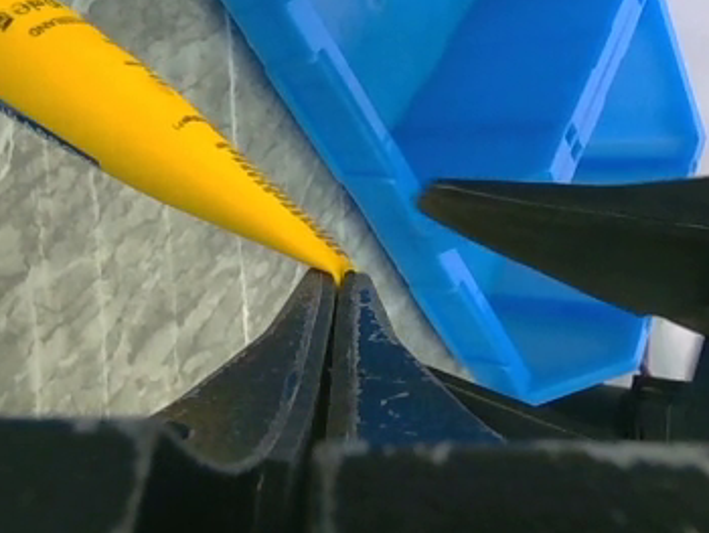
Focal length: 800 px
The camera sees the surface at <88, 238> at a depth of 12.4 inches.
From the camera's viewpoint, the closer of the surface at <527, 55> and the yellow toothpaste tube at pixel <33, 47> is the yellow toothpaste tube at pixel <33, 47>.
Comparing the surface at <110, 284> with the surface at <452, 313>, the nearer to the camera is the surface at <110, 284>.
